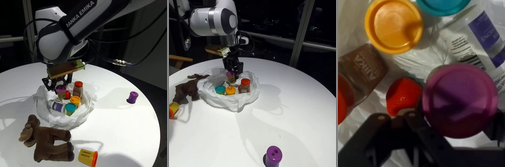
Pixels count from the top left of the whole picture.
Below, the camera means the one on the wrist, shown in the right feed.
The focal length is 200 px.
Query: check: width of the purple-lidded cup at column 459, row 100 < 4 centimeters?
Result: no
